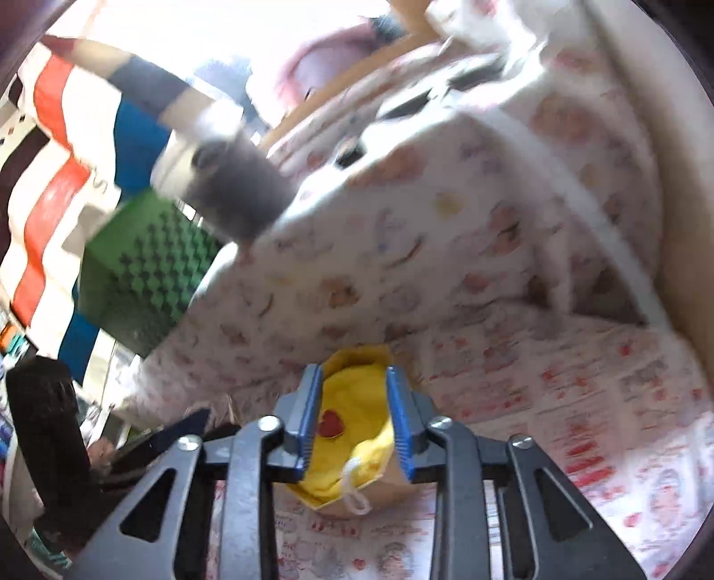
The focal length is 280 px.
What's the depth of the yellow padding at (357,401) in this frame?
Estimated at 20.1 cm.
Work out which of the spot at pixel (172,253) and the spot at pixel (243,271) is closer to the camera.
The spot at pixel (243,271) is closer.
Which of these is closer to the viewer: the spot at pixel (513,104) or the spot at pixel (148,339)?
Pretty sure it's the spot at pixel (513,104).
